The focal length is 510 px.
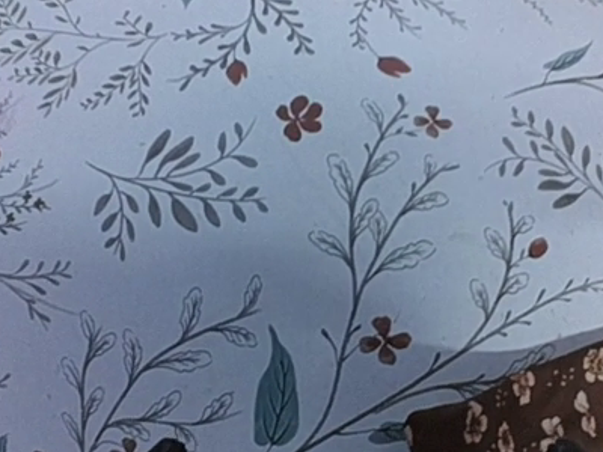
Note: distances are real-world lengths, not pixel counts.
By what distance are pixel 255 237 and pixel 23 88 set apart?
0.399ft

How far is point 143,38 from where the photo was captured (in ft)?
0.626

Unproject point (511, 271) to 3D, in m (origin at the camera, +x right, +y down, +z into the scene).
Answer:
(0.066, 0.015, 0.151)

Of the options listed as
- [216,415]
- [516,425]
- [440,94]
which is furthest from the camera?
[440,94]

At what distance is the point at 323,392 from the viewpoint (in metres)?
0.145

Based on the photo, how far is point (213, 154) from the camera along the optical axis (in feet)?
0.564

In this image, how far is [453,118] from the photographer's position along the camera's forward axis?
16.9cm

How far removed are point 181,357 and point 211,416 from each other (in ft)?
0.066

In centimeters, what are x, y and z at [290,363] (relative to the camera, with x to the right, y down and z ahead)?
(-0.4, 4.1, 14.8)

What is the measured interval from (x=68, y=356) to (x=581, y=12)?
0.236 meters

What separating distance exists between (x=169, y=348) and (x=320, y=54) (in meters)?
0.115

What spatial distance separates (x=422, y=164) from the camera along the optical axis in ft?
0.541

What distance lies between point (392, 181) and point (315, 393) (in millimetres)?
71

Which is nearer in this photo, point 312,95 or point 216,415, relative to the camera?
point 216,415

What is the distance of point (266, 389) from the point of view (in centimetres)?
14.7

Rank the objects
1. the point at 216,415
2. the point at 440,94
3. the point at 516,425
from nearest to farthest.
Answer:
1. the point at 516,425
2. the point at 216,415
3. the point at 440,94

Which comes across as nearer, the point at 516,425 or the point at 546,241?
the point at 516,425

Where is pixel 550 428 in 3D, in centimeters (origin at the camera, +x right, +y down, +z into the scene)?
(6.9, 5.9, 12.6)

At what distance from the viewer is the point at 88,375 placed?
0.497 feet

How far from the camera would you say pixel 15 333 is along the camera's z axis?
15.7cm

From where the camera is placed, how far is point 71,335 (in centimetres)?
15.6

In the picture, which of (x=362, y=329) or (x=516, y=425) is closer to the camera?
(x=516, y=425)

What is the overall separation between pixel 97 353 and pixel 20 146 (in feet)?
0.286
